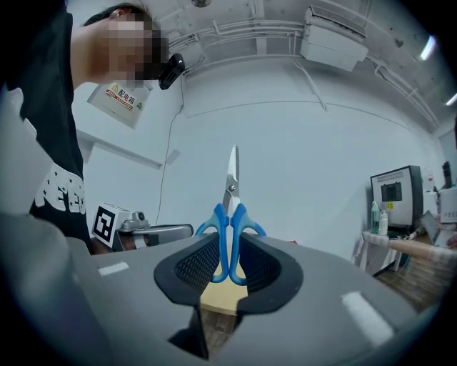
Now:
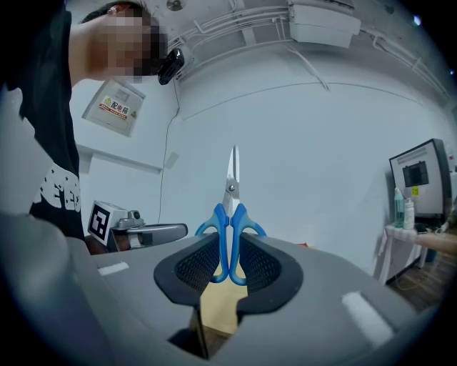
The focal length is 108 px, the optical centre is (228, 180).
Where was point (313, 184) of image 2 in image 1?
[304, 192]
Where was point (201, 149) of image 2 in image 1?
[204, 150]
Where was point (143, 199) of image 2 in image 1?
[143, 194]
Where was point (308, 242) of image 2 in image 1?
[297, 240]
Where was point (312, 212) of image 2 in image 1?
[301, 215]
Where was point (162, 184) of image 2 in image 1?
[161, 180]
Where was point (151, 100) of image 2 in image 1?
[157, 93]
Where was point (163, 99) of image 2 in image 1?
[169, 93]
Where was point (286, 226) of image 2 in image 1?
[279, 225]
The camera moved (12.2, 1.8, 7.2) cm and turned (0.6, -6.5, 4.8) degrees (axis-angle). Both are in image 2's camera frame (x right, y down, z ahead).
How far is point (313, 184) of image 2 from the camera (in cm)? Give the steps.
Same point in image 1: (304, 192)
Lens distortion: too large to triangulate
Depth ~ 63.0 cm
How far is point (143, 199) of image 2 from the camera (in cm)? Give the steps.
Same point in image 1: (143, 194)
Lens distortion: too large to triangulate
Depth ~ 86.3 cm
